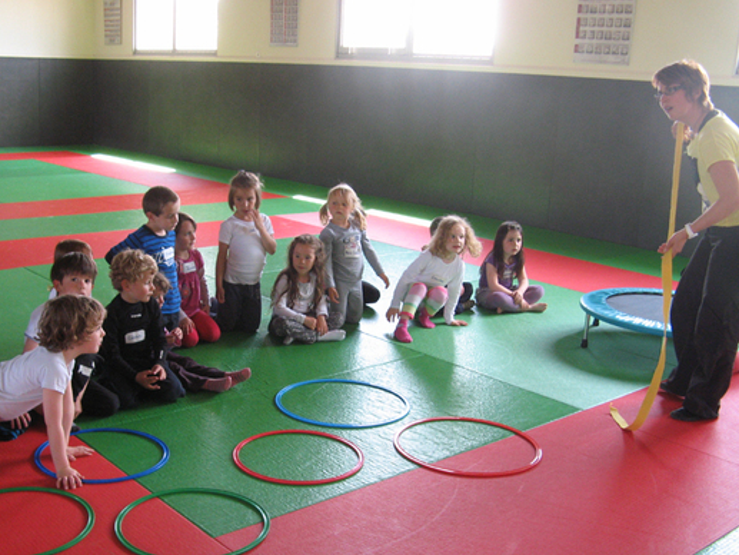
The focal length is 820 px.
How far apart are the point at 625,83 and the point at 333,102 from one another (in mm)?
5321

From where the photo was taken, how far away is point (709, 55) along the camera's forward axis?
9.04 m

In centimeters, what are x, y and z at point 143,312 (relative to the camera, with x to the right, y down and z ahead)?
(-127, 20, 455)

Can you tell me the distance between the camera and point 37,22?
18.0 meters

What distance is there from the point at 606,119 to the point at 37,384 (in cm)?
830

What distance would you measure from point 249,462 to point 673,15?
302 inches

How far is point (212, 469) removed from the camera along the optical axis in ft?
12.6

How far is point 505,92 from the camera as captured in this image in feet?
36.8

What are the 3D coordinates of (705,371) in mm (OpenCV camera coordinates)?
(1929, 539, 4763)

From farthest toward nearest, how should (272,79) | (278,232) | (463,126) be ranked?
(272,79) > (463,126) > (278,232)

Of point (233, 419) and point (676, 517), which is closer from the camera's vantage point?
point (676, 517)

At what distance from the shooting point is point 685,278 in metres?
4.96

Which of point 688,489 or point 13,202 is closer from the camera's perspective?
point 688,489

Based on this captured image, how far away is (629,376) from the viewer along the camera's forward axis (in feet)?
18.0

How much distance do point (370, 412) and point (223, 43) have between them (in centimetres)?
1264

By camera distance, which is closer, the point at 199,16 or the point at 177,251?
the point at 177,251

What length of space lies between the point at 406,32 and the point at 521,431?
9.16 metres

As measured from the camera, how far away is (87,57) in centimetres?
1902

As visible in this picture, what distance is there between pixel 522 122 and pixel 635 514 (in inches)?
319

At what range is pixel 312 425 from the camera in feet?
14.4

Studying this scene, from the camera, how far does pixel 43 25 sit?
18.1 meters

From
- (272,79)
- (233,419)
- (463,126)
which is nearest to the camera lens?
(233,419)

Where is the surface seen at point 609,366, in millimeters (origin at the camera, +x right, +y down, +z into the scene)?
(1649, 615, 5674)
